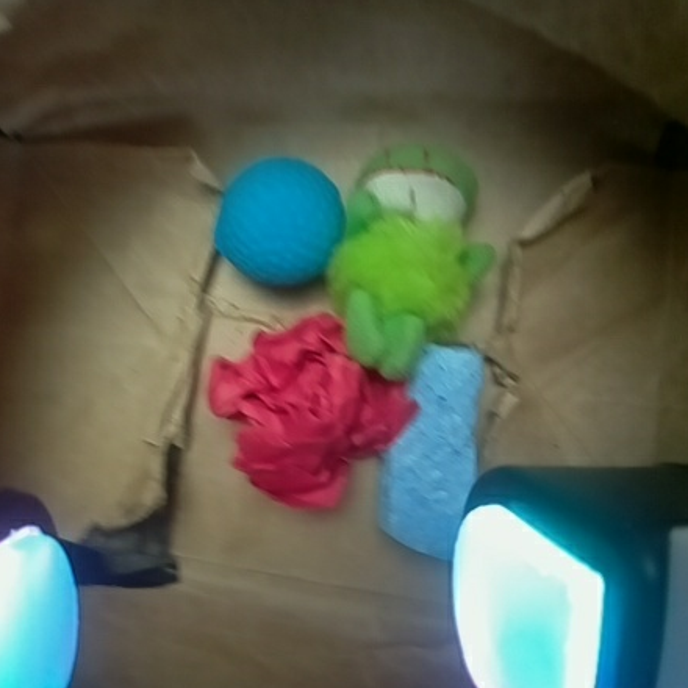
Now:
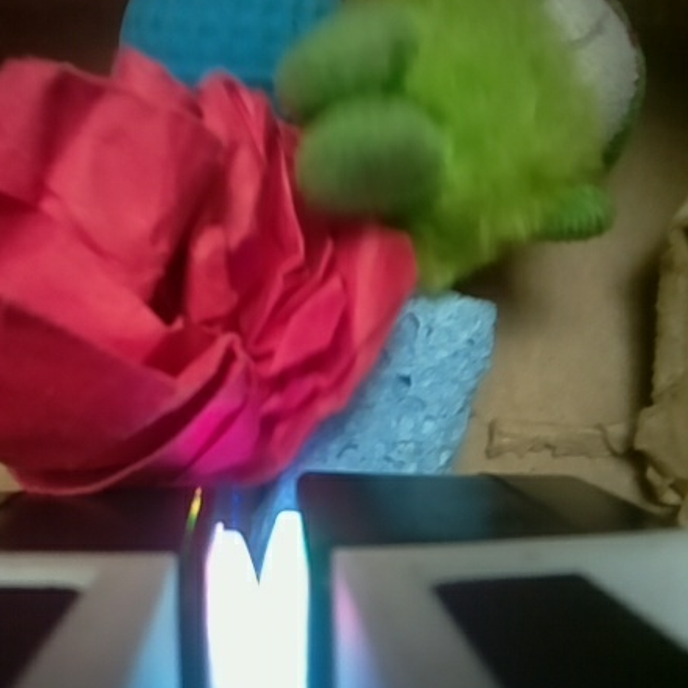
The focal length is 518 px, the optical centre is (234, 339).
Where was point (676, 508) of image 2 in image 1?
[511, 388]
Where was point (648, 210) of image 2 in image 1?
[524, 220]
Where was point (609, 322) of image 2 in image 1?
[487, 287]
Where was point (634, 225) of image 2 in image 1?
[513, 230]
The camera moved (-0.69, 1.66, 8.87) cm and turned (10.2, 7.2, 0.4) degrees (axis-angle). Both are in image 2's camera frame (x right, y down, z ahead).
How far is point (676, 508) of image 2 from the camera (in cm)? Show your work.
Same point in image 1: (511, 388)
Lens distortion: too large to triangulate
Depth by eye ≈ 8.3 cm
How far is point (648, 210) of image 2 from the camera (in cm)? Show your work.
Same point in image 1: (524, 220)
Lens distortion: too large to triangulate
Depth by eye ≈ 9.6 cm
